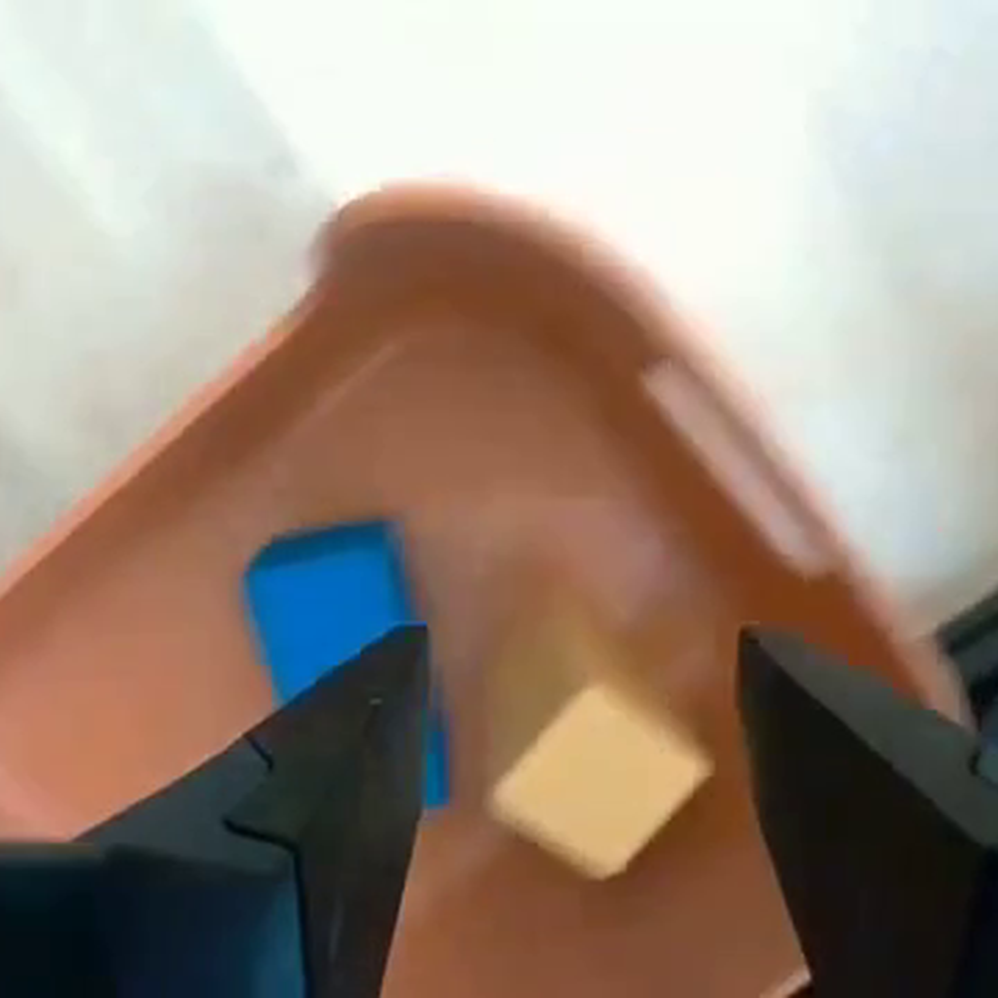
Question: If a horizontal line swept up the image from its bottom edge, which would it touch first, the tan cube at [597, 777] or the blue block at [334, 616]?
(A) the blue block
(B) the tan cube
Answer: B

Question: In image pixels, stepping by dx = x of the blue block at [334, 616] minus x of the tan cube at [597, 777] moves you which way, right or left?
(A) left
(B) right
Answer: A

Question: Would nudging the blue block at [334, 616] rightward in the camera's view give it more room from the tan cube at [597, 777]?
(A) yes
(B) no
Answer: B

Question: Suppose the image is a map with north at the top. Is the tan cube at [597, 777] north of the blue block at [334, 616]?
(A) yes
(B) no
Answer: B

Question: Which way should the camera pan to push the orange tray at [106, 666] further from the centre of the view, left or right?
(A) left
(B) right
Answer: B

